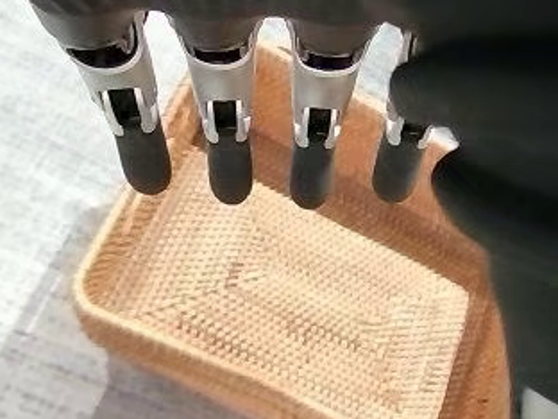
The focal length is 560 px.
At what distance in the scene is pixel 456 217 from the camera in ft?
0.216

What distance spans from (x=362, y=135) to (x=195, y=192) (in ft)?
0.544

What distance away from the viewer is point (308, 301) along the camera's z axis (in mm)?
529

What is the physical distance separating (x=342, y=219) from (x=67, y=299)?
306mm

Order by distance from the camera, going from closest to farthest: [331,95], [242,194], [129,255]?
[331,95]
[242,194]
[129,255]

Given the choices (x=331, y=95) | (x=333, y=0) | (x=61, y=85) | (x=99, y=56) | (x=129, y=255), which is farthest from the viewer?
(x=61, y=85)

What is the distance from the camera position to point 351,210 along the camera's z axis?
0.580 m

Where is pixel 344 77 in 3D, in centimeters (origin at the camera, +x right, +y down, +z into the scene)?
(1.6, -3.1, 14.6)

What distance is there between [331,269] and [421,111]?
489mm

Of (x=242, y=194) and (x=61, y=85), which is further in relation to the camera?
(x=61, y=85)

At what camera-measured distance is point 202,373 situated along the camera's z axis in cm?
42.3

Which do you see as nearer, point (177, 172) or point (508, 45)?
point (508, 45)

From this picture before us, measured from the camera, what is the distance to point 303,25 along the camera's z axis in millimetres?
125

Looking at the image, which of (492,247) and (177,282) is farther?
(177,282)

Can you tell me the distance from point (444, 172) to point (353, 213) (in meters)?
0.515

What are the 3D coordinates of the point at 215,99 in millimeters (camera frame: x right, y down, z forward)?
(-17, -29, 156)

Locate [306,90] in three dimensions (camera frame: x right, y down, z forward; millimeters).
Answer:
(7, -30, 151)

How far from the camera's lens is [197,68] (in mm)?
148

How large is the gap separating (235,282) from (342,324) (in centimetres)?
11.2

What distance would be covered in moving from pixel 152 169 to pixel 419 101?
0.388 feet

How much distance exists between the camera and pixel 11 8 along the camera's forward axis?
0.722m

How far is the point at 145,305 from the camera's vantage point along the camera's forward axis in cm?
48.6

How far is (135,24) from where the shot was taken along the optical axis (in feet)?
0.398
